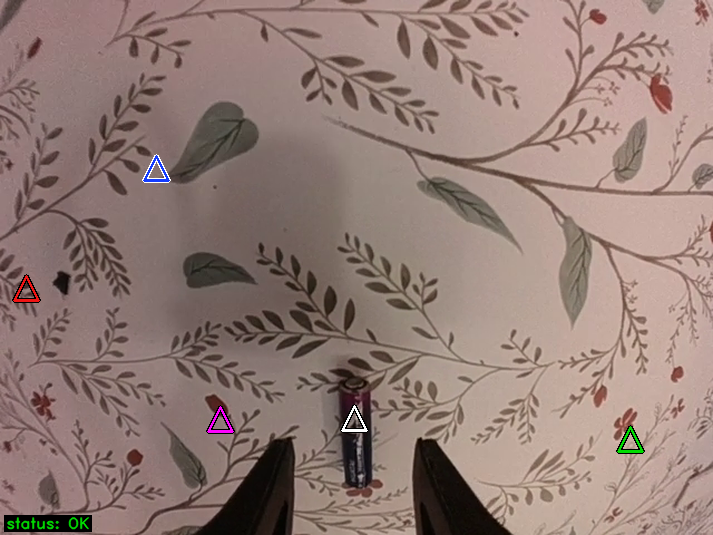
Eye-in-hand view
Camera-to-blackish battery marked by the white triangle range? around 4.5 inches
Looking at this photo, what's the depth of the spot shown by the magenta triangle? around 4.8 inches
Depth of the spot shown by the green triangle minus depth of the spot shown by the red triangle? around 1.4 inches
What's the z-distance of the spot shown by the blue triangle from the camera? around 4.1 inches
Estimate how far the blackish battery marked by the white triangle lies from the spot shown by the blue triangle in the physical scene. around 3.9 inches
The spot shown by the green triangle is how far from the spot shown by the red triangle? around 10.9 inches
